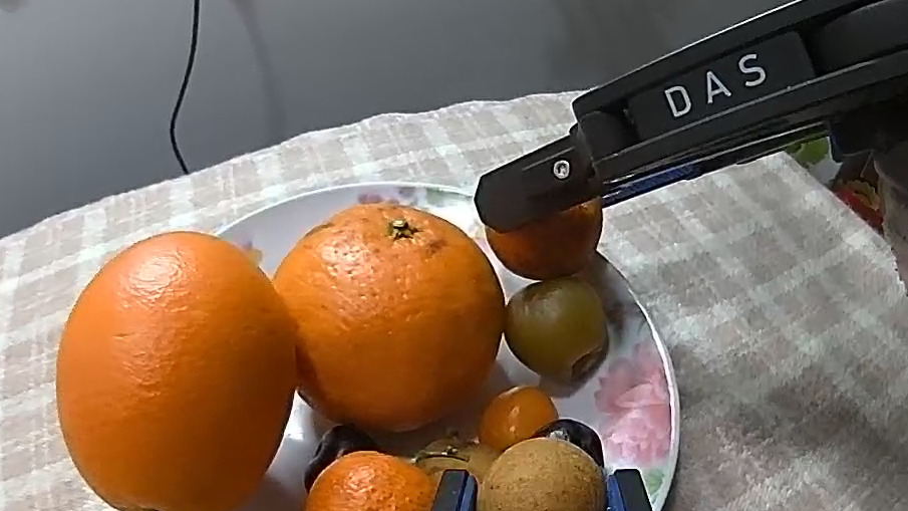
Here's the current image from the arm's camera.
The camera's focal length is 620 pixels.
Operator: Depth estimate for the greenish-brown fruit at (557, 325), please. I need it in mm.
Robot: Looks like 186 mm.
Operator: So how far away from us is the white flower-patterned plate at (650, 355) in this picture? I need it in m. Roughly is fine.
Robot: Approximately 0.20 m.
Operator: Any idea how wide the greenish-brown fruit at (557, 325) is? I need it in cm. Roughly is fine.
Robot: I'd put it at 3 cm.
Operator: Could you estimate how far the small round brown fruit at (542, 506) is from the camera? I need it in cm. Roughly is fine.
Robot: 11 cm from the camera.
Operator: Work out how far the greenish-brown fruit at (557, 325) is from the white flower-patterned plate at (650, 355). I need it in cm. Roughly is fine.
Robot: Somewhere around 3 cm.
